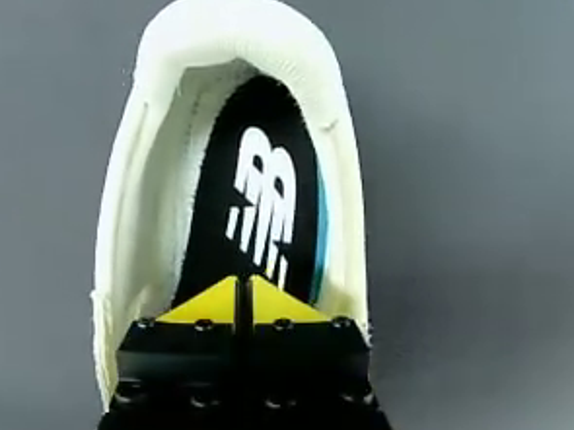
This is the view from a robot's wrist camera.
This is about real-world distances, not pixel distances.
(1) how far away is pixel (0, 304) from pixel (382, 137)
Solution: 8.7 inches
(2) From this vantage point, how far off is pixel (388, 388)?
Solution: 8.1 inches
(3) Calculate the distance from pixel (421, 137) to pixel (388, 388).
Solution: 5.3 inches
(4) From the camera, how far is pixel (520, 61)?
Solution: 8.0 inches
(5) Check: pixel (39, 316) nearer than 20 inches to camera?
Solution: Yes
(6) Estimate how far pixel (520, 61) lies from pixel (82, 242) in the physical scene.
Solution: 10.3 inches
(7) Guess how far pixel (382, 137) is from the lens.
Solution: 7.7 inches
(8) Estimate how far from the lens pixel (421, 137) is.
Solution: 7.8 inches
